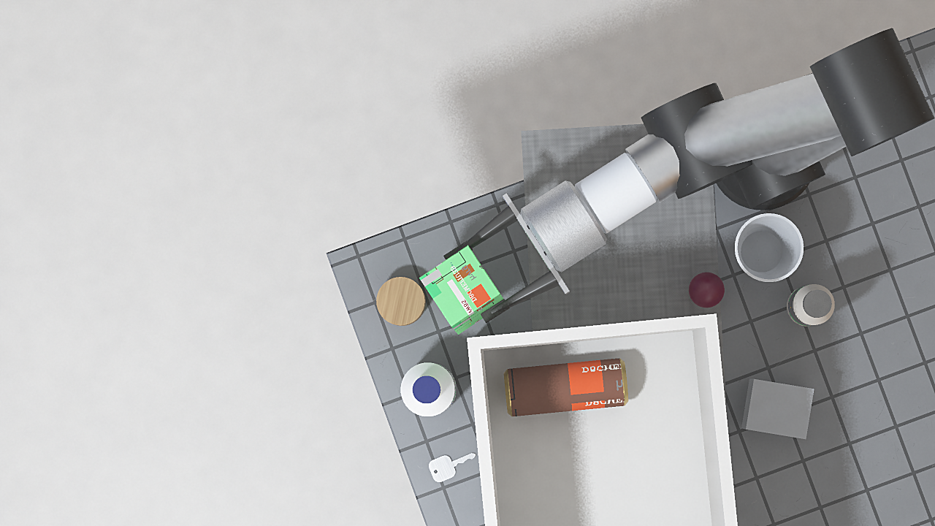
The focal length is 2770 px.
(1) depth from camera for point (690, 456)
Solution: 10.1 feet
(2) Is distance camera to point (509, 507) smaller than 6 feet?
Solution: nope
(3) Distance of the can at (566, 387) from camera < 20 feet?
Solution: yep
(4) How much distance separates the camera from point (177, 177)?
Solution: 12.2 feet
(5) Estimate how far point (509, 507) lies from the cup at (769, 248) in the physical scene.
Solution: 1.3 feet
